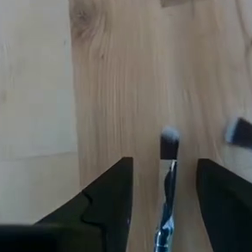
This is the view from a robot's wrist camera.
Report the depth value at the surface at <246, 249>. I need it in centimetres.
The surface at <246, 249> lies at roughly 6.7 cm from the camera.
Estimate the true distance between the surface at <200, 95> and the thin brush at <168, 146>. I need it in centimetres.
As the crow flies, the surface at <200, 95> to the thin brush at <168, 146> is 2.4 cm.
Check: the thin brush at <168, 146> nearer than 5 cm to camera? Write 1 for yes and 0 for no.
0
Tell me how far into the scene the surface at <49, 156> sits, measured from the camera. I need it in centimetres.
The z-distance from the camera to the surface at <49, 156> is 12.4 cm.
i need the depth for the surface at <51, 95>
I need it in centimetres.
The surface at <51, 95> sits 12.8 cm from the camera.
Quick one: depth of the surface at <190, 245>? I need it in centimetres.
From where the picture was taken, the surface at <190, 245> is about 10.5 cm away.
